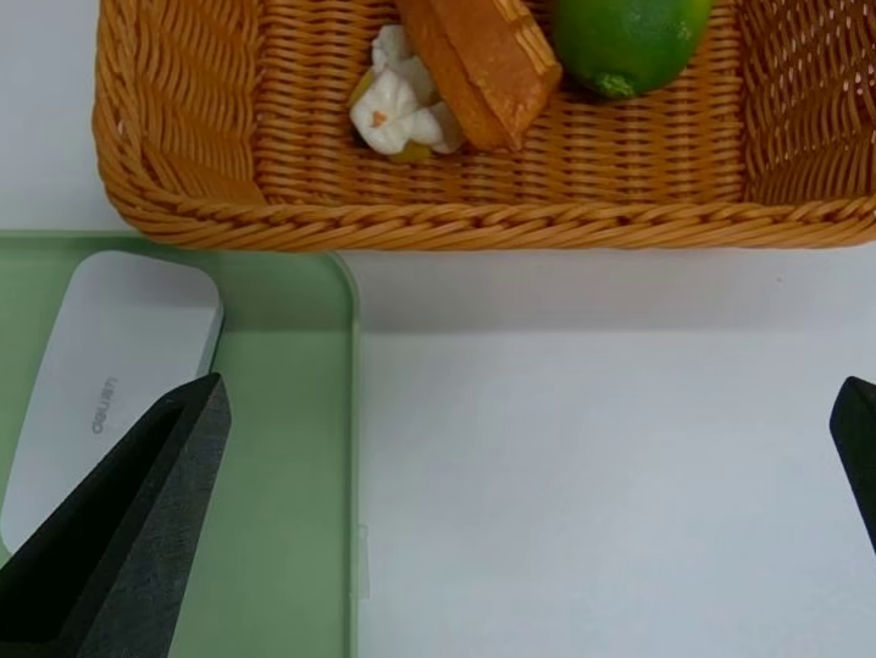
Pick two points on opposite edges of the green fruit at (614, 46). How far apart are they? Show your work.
Actual size ~ 5.7 cm
Edge pixels: (554, 46), (697, 46)
Apparent size = 697 - 554 = 143 px
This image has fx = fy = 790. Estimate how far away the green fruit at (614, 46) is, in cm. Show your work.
Distance from the camera = focal length * actual size / apparent size = 790 * 5.7 / 143 = 31.5 cm
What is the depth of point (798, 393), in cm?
36.0
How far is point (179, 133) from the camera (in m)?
0.30
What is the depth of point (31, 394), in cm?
31.2
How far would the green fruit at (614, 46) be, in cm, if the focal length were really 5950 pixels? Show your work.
Distance from the camera = focal length * actual size / apparent size = 5950 * 5.7 / 143 = 237.2 cm
